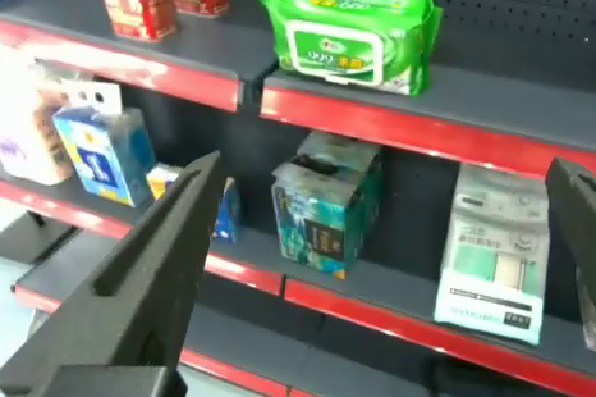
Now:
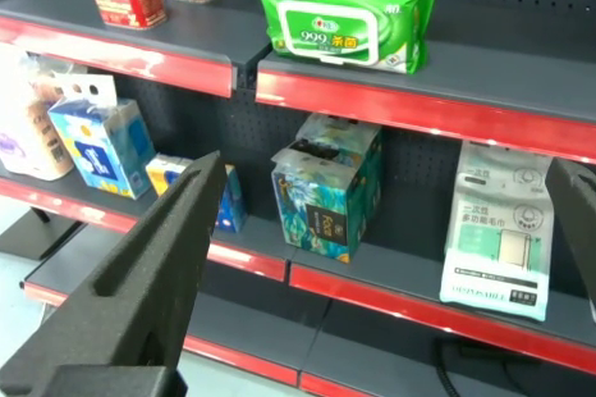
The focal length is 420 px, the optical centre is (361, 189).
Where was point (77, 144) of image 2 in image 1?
[79, 149]
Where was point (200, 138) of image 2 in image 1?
[201, 150]
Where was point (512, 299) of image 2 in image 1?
[506, 321]
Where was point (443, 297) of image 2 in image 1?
[437, 317]
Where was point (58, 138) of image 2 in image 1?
[60, 144]
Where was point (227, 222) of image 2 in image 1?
[224, 233]
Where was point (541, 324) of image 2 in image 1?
[534, 348]
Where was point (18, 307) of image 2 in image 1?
[8, 311]
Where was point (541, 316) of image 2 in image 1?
[535, 340]
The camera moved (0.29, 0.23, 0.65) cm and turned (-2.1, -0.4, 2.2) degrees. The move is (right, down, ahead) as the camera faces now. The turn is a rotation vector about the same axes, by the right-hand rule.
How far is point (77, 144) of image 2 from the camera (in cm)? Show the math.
Match in image 1: (79, 149)
Lens distortion: small
Corrected for the turn = (79, 149) rotated by (2.1, 0.4, -2.2) degrees = (81, 144)
Disparity in x = 81 - 77 = 4 px, too small to triangulate
Estimated depth ≈ 79.9 cm
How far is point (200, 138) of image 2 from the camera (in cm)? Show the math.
Match in image 1: (201, 150)
Lens distortion: small
Corrected for the turn = (201, 150) rotated by (2.1, 0.4, -2.2) degrees = (202, 141)
Disparity in y = 141 - 138 = 3 px, too small to triangulate
Estimated depth ≈ 97.6 cm
